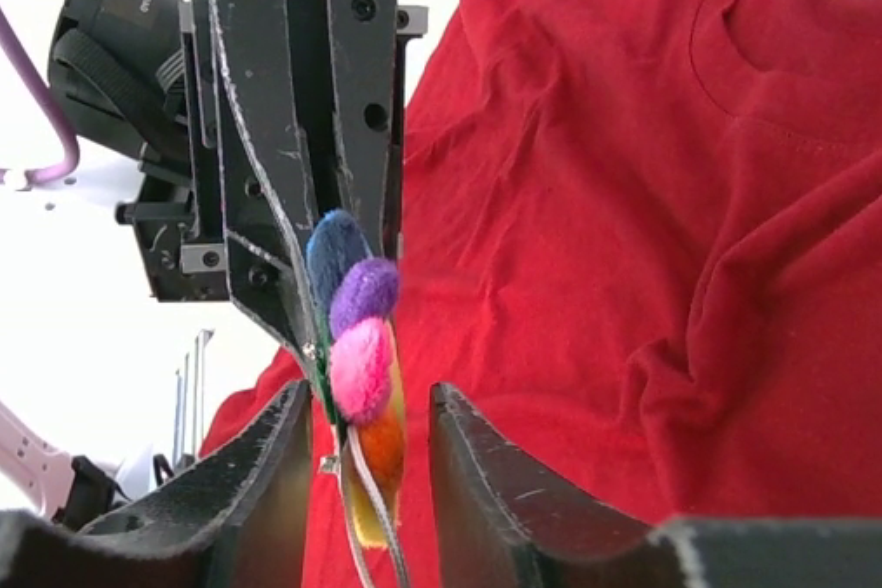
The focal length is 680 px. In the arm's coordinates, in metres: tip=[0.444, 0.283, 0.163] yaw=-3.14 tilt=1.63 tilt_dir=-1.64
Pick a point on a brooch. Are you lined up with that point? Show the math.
Brooch: at (360, 364)
Going straight down, the gripper lands at: (719, 556)
Error right in the image ~ 0.018 m, after correcting for the viewing angle (in raw pixels, the point is left of the landing spot)
Error up in the image ~ -0.012 m, after correcting for the viewing angle (in raw pixels, the point is above the landing spot)
Image right, in the arm's axes = (cos(yaw), sin(yaw)) = (cos(-3.14), sin(-3.14)) = (-1.000, -0.002)
Image up, in the arm's axes = (-sin(yaw), cos(yaw)) = (0.002, -1.000)
Move = error right * image right + error up * image up = 0.018 * (-1.000, -0.002) + (-0.012) * (0.002, -1.000) = (-0.018, 0.012) m
Target = tip + move = (0.444, 0.283) + (-0.018, 0.012) = (0.426, 0.295) m
Length of the move = sqrt((-0.018)**2 + 0.012**2) = 0.022 m
Lined up (within 0.02 m)? 0.022 >= 0.02, so no
